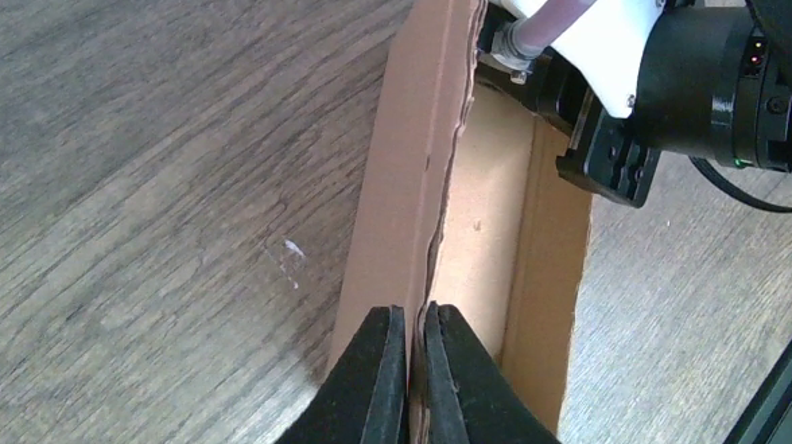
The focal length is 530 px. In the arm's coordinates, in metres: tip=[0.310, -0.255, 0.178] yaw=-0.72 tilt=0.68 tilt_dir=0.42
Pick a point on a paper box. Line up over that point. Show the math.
Paper box: pixel (469, 221)
Going straight down, the gripper lands at: (302, 276)
Error right in the picture ≈ 0.082 m
Error up in the picture ≈ 0.026 m
Picture right, in the arm's axes = (cos(yaw), sin(yaw)) = (cos(-0.72), sin(-0.72)) = (0.752, -0.659)
Picture up, in the arm's axes = (-sin(yaw), cos(yaw)) = (0.659, 0.752)
Move = error right * picture right + error up * picture up = 0.082 * (0.752, -0.659) + 0.026 * (0.659, 0.752) = (0.079, -0.034) m
Goal = tip + move = (0.310, -0.255) + (0.079, -0.034) = (0.389, -0.289) m
Distance to move = sqrt(0.079^2 + (-0.034)^2) = 0.086 m
Lined up already (within 0.02 m)? 0.086 >= 0.02, so no
